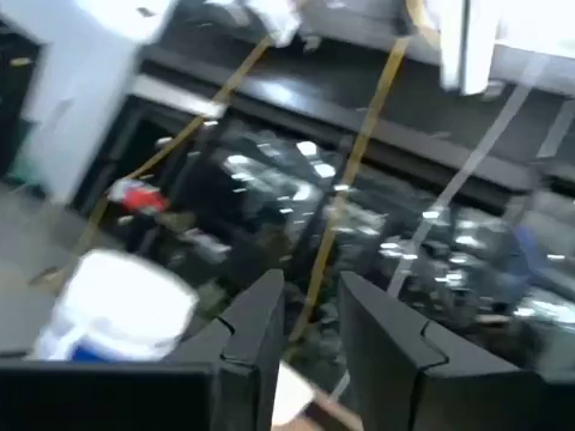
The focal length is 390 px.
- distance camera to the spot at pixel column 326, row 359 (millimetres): 2931
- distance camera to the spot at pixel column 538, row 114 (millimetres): 3159
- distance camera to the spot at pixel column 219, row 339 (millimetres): 65
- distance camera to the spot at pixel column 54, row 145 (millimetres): 4199
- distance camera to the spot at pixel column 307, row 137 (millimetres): 3493
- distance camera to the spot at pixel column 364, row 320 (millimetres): 82
